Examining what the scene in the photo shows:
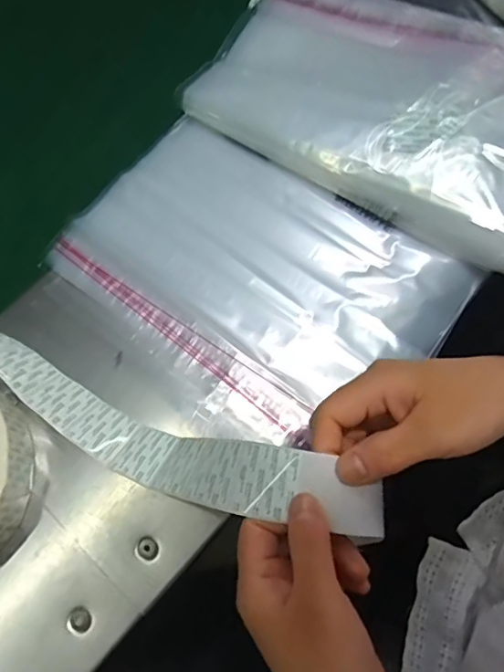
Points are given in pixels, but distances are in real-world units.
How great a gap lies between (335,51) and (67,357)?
35.0 centimetres

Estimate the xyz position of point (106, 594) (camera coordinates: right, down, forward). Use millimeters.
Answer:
(-96, 170, 346)

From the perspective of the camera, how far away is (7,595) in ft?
1.147

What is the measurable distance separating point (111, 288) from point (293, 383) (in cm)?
16.4

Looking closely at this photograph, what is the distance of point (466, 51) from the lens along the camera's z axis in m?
0.449

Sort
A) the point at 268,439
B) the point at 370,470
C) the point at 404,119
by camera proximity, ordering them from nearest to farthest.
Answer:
the point at 370,470 → the point at 268,439 → the point at 404,119

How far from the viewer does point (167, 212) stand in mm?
446

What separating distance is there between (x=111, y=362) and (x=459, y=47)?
39.4 cm

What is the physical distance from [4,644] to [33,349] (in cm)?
19.8

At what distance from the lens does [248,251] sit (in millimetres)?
430

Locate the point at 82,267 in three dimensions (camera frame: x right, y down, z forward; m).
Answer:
(-0.138, -0.055, 0.429)

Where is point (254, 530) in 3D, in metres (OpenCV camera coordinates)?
(0.001, 0.103, 0.280)

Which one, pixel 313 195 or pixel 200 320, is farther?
pixel 313 195

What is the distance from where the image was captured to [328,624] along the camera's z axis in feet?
0.791

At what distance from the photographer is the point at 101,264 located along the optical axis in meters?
0.427

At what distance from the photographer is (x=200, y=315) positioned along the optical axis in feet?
1.331

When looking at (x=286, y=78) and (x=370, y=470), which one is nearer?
(x=370, y=470)

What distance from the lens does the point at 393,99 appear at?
1.417ft

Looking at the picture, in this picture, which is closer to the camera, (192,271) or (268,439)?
(268,439)

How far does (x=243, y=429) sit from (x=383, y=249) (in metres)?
0.185

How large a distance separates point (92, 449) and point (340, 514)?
0.178 m

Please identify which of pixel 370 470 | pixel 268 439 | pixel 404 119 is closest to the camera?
pixel 370 470

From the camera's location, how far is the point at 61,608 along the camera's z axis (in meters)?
0.345
